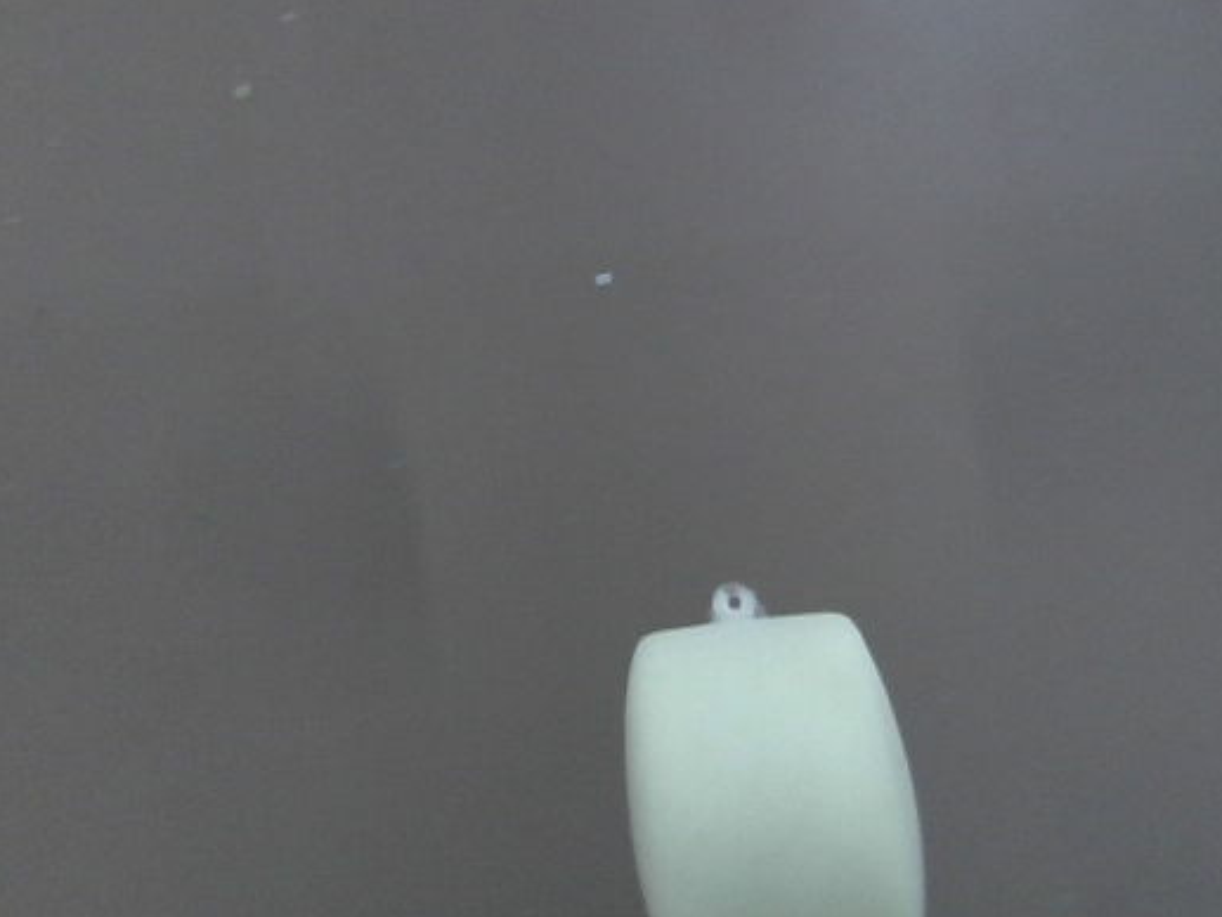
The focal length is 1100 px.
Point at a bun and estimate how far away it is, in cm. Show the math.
Location: (776, 783)
Opposite edges: (626, 790), (909, 764)
Size in pixels = √((909 − 626)² + (790 − 764)²) = 284 px
Physical size ≈ 3.3 cm
Distance from the camera = focal length × physical size ÷ size in pixels = 1100 × 3.3 ÷ 284 = 12.8 cm
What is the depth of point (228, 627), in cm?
27.0
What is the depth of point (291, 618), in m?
0.272
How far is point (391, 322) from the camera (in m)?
0.288
